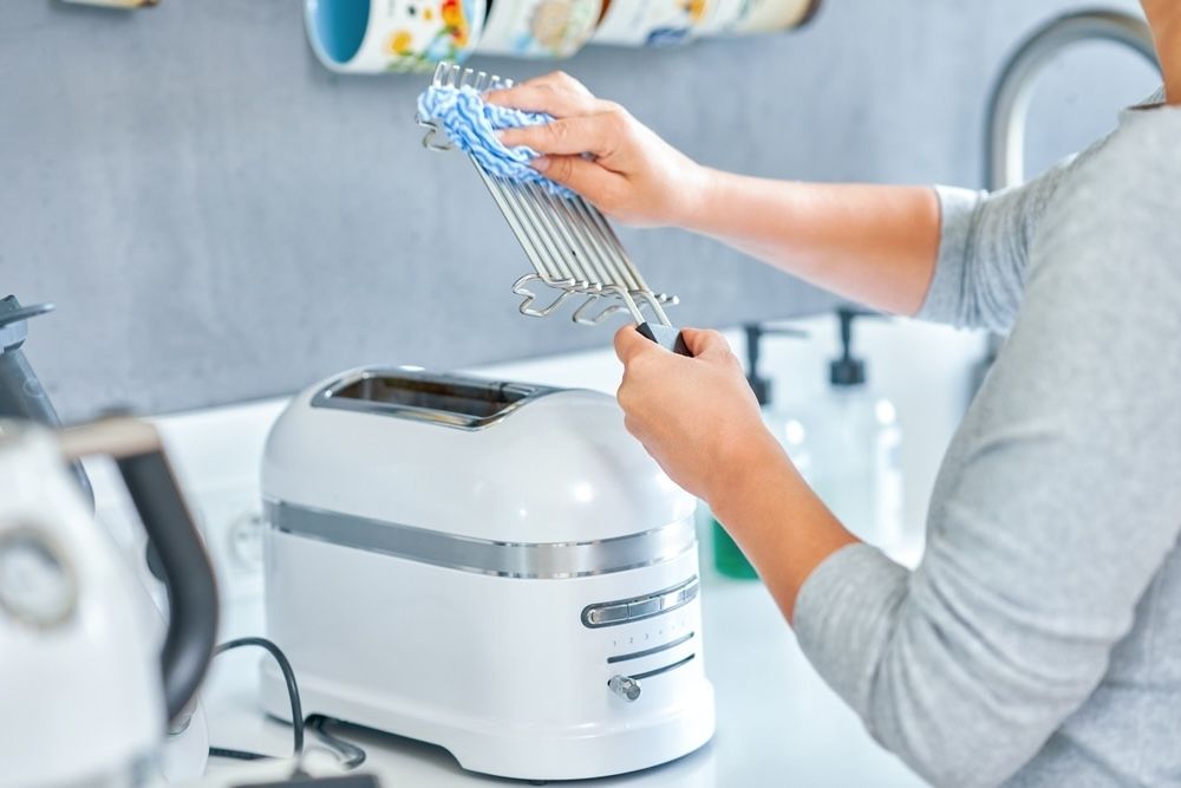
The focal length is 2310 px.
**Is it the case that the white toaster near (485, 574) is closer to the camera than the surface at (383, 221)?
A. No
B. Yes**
B. Yes

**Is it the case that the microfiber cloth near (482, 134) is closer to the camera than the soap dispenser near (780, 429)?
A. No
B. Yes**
B. Yes

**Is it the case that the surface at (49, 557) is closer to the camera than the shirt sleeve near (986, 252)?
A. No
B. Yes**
B. Yes

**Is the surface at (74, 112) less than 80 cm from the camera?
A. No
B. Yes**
A. No

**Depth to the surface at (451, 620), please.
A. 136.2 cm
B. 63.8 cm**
A. 136.2 cm

